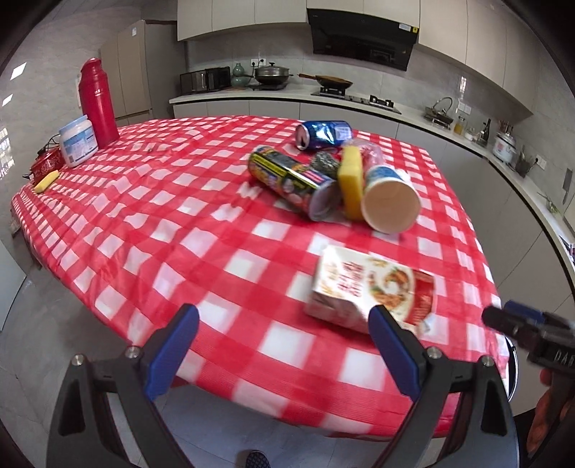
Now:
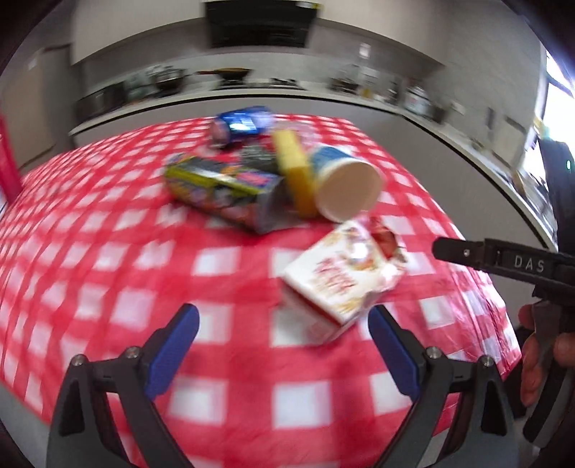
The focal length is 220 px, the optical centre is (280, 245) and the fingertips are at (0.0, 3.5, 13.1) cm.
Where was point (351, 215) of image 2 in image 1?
[389, 227]
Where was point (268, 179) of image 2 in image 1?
[325, 180]
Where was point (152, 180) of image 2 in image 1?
[240, 161]
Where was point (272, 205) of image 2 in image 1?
[326, 202]
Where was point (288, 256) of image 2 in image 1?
[326, 241]
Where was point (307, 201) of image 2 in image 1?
[355, 206]
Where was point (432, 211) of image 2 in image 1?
[469, 247]
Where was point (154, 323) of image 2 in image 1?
[208, 256]
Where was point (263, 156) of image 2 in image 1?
[331, 163]
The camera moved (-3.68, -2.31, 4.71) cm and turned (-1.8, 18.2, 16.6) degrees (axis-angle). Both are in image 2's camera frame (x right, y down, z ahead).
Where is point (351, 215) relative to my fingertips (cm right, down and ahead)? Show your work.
Match in image 1: (389, 227)
Lens distortion: too large to triangulate
Depth ≈ 21.9 cm
Right of the camera ≈ 7.4 cm
Down from the camera ≈ -3.2 cm
Offset = (right, down, depth) − fingertips = (7.4, -3.2, 21.9) − (0.0, 3.5, 13.1) = (7.4, -6.7, 8.8) cm
If I closed now, would that point be between the fingertips? no
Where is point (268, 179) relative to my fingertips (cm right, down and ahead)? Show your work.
Match in image 1: (325, 180)
Lens distortion: small
Without the rotation = (325, 180) rotated by (1.8, -18.2, -16.6) degrees = (234, 172)
Shift in x = 234 − 268 = -34 px
Pixels from centre = 234 − 280 = -46 px
Depth = (focal length × move right − pixels from centre × move ahead) ÷ shift = (220 × (-3.68) − (-46) × 4.71) ÷ (-34) = (-809.6 − (-216.66)) ÷ (-34) = -592.94 ÷ (-34) = 17.4 cm
Right of the camera ≈ -0.9 cm
Down from the camera ≈ -5.4 cm
Offset = (right, down, depth) − fingertips = (-0.9, -5.4, 17.4) − (0.0, 3.5, 13.1) = (-0.9, -8.9, 4.3) cm
If I closed now, would that point be between the fingertips? no
